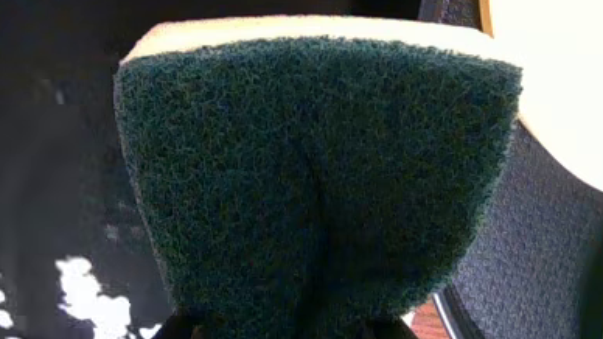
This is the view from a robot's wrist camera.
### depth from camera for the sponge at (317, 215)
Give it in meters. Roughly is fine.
0.08 m

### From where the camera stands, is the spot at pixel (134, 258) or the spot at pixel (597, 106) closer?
the spot at pixel (134, 258)

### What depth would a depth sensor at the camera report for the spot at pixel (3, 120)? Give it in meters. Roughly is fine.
0.17 m

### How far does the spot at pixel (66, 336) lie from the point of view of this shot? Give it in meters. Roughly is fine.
0.19 m

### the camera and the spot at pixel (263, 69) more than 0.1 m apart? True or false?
false

